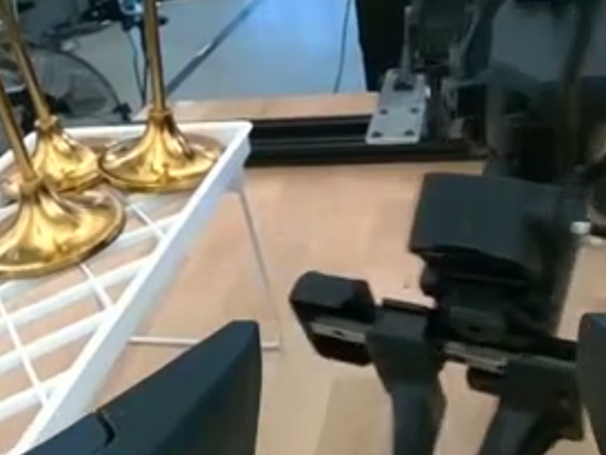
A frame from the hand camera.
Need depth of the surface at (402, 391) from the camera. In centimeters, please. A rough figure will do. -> 30cm or so.
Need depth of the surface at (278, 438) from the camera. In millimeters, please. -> 398mm.
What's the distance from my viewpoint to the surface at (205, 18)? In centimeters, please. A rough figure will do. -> Estimated at 427cm.
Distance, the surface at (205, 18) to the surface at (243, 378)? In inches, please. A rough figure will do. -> Estimated: 173in.
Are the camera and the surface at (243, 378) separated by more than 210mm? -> no
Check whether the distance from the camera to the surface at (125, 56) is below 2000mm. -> no
